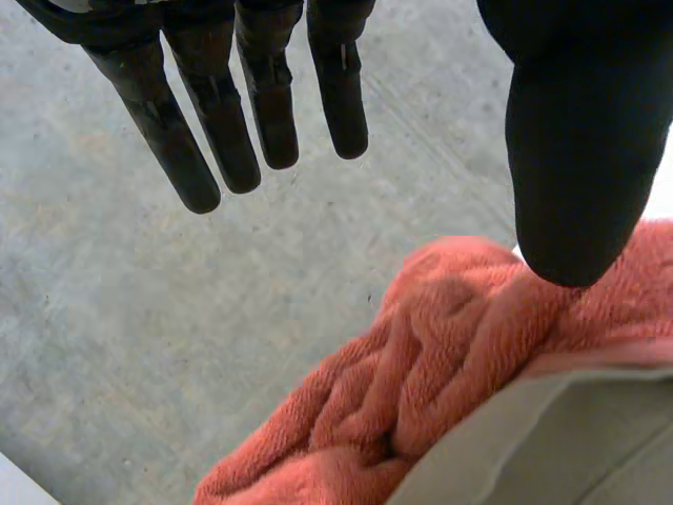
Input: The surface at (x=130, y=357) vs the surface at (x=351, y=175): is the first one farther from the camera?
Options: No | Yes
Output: No
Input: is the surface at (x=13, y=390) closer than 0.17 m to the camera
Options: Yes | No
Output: No
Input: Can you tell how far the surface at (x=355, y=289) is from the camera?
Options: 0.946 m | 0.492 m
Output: 0.492 m
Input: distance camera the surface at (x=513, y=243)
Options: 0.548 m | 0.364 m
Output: 0.548 m
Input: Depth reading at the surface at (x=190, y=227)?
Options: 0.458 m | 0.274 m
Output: 0.458 m
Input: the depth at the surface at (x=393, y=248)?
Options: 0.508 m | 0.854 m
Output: 0.508 m
